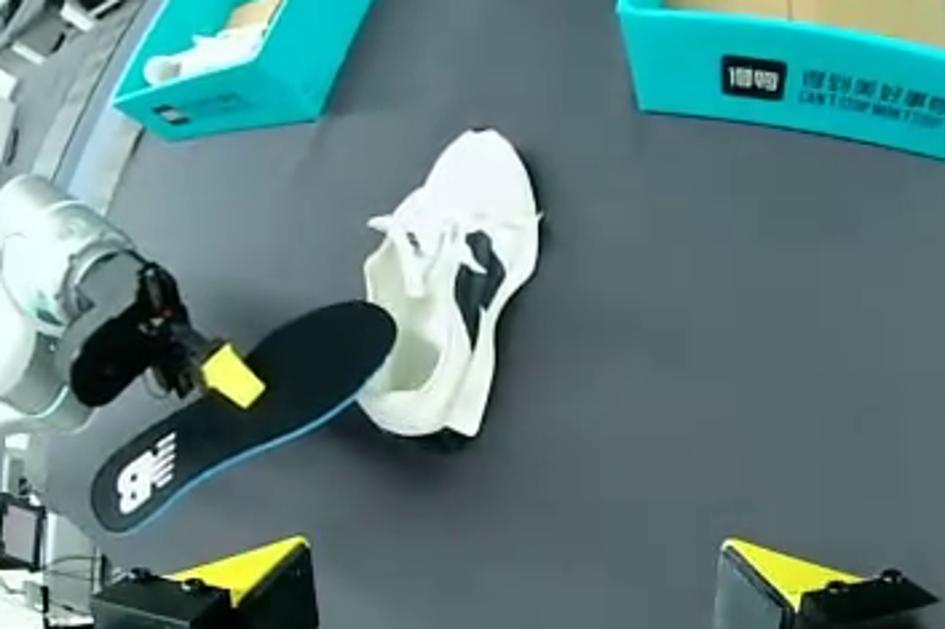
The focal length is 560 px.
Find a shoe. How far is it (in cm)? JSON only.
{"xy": [456, 255], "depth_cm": 44.0}
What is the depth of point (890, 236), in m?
0.413
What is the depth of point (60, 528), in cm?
139.8
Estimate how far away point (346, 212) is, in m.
0.592
